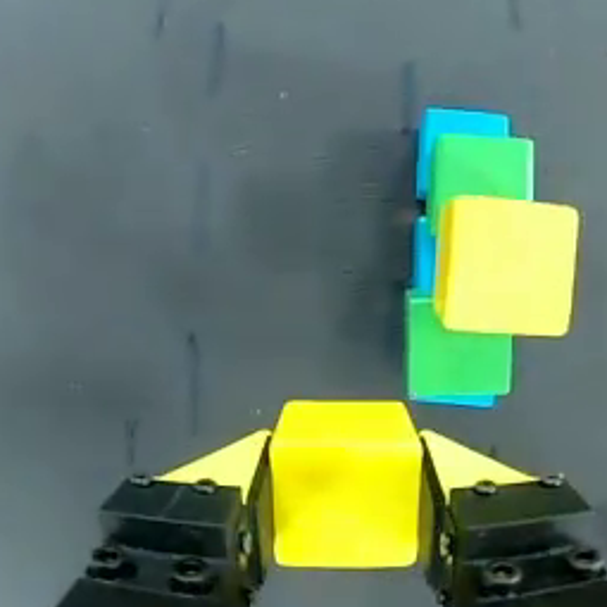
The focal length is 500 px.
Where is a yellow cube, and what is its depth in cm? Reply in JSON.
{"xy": [503, 248], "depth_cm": 10.8}
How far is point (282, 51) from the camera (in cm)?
20.3
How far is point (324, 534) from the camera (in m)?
0.090
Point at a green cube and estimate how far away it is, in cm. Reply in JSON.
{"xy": [472, 165], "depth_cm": 13.8}
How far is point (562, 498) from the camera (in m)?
0.071
